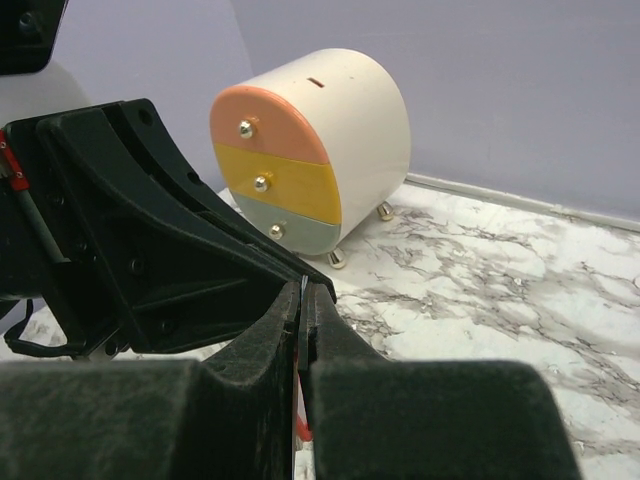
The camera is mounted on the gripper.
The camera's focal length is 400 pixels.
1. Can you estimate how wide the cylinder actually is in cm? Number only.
27.1
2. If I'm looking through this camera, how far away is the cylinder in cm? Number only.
42.1
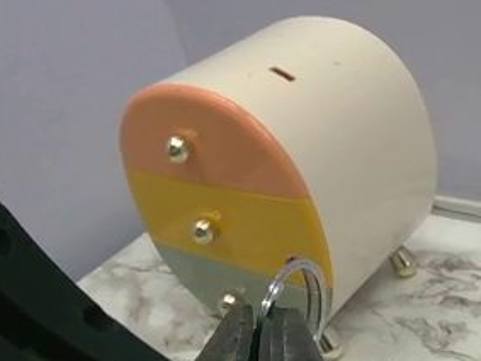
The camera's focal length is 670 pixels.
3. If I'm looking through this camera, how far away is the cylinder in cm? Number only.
46.5
